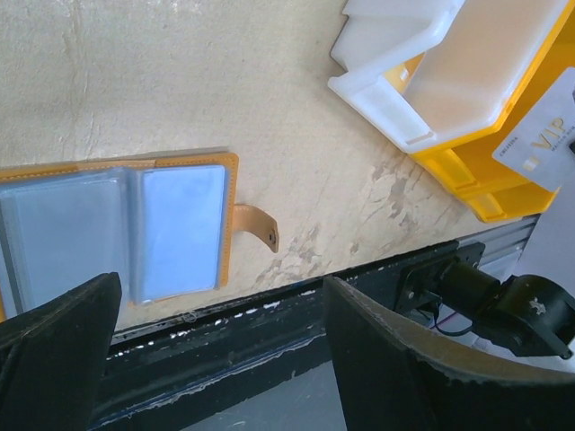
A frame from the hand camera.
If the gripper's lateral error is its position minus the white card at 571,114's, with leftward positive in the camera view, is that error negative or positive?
Positive.
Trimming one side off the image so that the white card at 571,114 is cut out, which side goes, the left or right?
Right.
